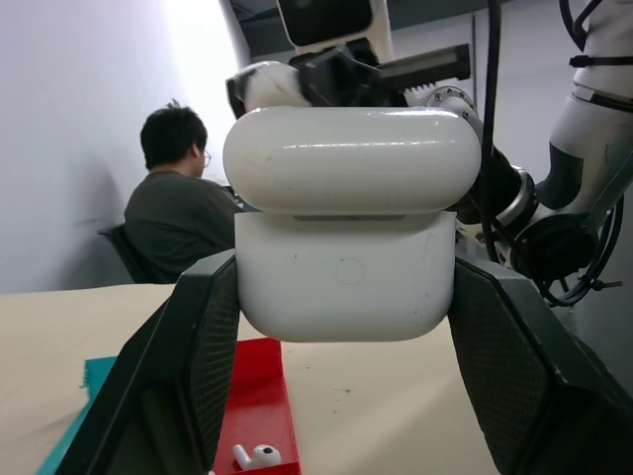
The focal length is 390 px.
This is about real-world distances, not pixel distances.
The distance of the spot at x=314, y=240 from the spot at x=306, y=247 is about 0.2cm.
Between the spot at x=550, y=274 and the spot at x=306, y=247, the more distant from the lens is the spot at x=550, y=274.
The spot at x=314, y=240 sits 8.5cm from the camera.
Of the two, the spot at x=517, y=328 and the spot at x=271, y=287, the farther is the spot at x=271, y=287.
